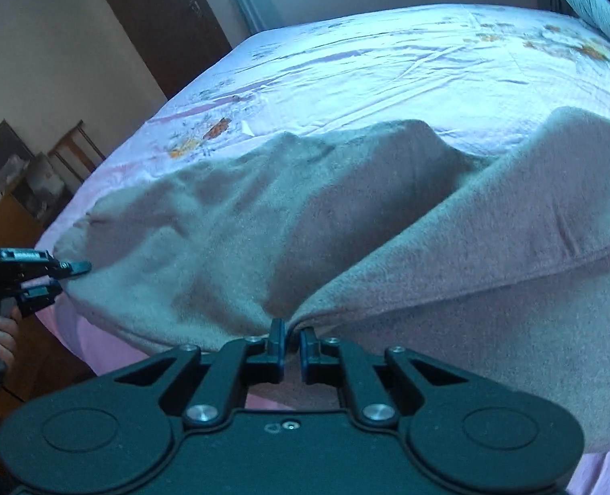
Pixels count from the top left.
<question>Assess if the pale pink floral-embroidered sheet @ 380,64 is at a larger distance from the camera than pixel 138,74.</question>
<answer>No</answer>
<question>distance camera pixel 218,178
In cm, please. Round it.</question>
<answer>Approximately 30 cm</answer>
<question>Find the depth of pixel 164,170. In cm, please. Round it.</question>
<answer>Approximately 46 cm</answer>
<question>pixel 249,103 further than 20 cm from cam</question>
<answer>Yes</answer>
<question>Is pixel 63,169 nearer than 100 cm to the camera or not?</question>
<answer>No</answer>
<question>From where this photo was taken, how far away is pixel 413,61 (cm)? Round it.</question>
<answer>Approximately 40 cm</answer>
